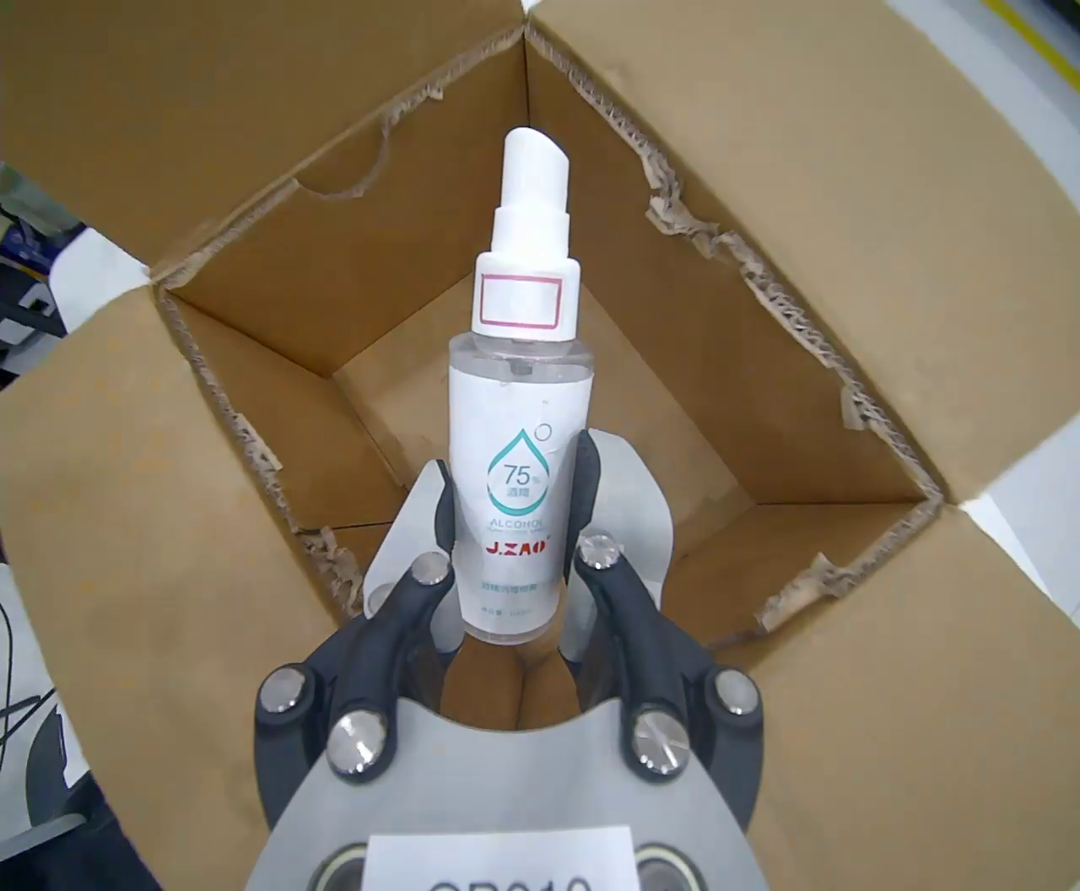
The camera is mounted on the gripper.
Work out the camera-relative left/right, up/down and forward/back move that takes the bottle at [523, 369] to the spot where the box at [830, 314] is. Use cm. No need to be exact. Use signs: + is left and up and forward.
[-14, 4, 7]
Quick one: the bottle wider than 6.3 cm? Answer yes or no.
No
